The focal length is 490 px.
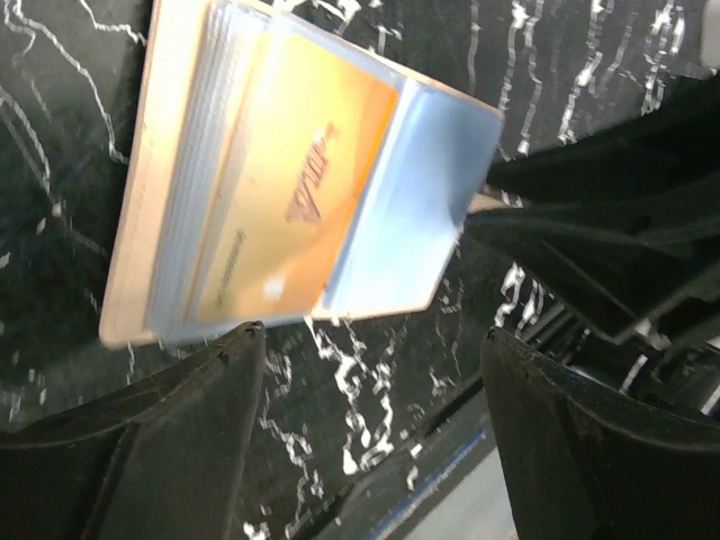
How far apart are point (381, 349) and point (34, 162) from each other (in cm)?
18.0

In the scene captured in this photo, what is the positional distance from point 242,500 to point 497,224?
0.179 meters

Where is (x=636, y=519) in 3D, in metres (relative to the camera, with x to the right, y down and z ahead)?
(0.036, 0.033, 0.061)

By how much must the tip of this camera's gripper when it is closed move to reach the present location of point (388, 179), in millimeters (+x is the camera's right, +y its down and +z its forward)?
(8, -54, 38)

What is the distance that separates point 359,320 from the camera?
0.233 m

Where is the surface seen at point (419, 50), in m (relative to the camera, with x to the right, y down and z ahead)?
(0.022, -0.081, 0.180)

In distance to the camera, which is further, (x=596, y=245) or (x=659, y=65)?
(x=659, y=65)

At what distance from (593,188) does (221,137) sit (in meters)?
0.157

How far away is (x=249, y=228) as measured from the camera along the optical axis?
5.71 inches

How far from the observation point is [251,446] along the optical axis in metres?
0.223

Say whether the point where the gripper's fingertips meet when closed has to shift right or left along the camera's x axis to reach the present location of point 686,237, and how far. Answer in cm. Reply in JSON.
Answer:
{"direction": "right", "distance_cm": 9.2}

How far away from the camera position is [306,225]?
6.39 inches

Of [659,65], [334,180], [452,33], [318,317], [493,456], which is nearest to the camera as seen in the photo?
[334,180]

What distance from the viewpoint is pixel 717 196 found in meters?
0.130

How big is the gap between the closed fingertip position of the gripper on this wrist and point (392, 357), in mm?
123

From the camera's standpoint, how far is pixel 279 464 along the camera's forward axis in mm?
245

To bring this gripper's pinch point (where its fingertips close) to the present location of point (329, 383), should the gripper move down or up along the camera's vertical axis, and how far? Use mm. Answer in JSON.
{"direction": "down", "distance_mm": 37}

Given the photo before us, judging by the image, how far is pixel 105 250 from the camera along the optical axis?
139 millimetres

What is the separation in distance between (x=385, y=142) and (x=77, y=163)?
97 millimetres

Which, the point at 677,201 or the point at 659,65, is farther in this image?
the point at 659,65

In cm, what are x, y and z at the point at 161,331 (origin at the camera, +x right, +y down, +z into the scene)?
(-6.1, 1.9, 15.1)

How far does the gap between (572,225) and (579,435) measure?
11.1 cm

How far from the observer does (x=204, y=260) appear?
0.140m

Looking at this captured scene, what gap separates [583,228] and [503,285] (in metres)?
0.156

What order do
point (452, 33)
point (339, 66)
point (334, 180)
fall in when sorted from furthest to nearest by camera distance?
point (452, 33) > point (334, 180) > point (339, 66)

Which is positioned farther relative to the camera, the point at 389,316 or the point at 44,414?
the point at 389,316

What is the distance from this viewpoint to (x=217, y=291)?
14.7 centimetres
